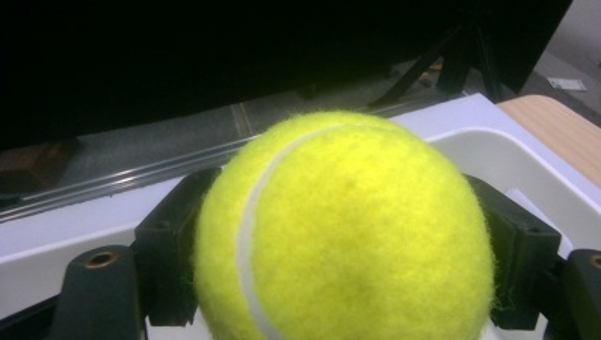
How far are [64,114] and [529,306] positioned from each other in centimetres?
124.1

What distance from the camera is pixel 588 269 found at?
61 millimetres

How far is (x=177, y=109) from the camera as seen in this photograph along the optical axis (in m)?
1.119

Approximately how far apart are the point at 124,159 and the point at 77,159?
181mm

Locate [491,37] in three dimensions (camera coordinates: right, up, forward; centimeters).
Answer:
(68.9, 47.9, 117.3)

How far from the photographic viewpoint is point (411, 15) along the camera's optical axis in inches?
43.18

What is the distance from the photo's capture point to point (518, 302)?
0.073m

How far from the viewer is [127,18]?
2.788ft

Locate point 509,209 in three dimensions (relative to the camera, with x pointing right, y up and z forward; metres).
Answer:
(0.049, -0.009, 0.078)

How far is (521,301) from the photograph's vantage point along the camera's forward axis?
0.072m

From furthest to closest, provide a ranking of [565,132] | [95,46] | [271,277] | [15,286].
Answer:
[95,46]
[565,132]
[15,286]
[271,277]

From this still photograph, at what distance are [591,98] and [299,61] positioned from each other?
4.145 ft

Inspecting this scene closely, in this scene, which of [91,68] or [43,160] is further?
[43,160]

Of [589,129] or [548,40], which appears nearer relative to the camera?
[589,129]

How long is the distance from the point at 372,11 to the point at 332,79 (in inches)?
10.91

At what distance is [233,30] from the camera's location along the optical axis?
958 millimetres

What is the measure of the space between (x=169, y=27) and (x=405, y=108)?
0.926 meters

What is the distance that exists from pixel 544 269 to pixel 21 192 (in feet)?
4.807

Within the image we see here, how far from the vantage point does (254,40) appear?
39.40 inches

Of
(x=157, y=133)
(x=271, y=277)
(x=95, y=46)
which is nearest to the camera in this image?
(x=271, y=277)

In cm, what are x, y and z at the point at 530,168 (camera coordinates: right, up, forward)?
(11.3, 0.1, 16.1)

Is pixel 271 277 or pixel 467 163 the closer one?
pixel 271 277

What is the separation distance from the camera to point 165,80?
40.11 inches
